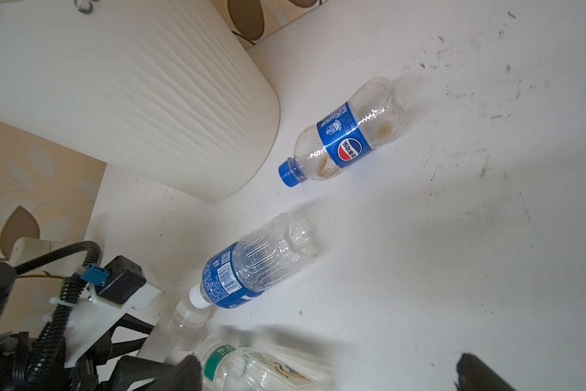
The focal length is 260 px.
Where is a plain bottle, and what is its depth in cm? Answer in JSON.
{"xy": [363, 125], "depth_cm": 26.4}
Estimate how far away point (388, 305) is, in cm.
25.1
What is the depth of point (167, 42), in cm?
24.5
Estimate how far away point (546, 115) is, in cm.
23.7
